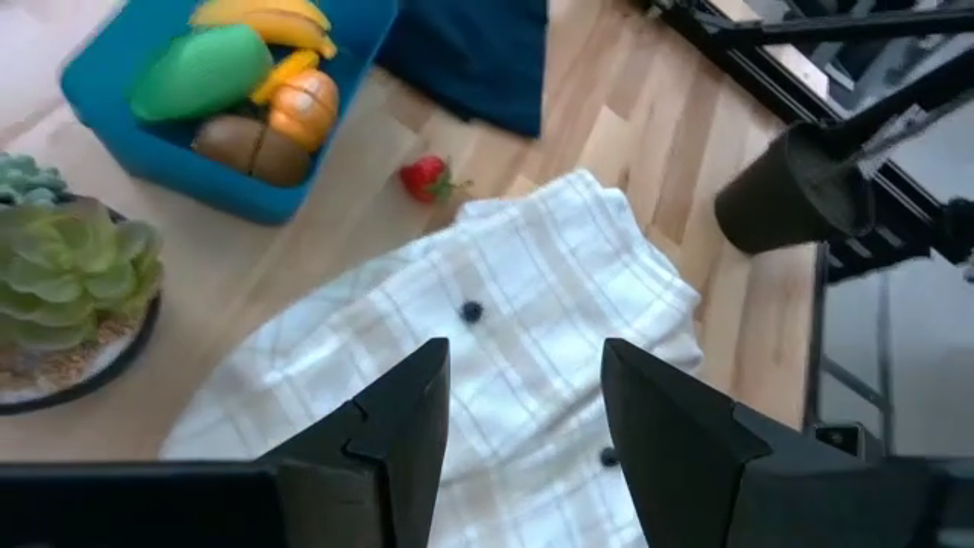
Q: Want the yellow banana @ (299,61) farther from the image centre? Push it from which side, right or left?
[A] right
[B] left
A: [A] right
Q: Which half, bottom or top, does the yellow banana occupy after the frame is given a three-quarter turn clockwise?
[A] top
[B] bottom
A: [B] bottom
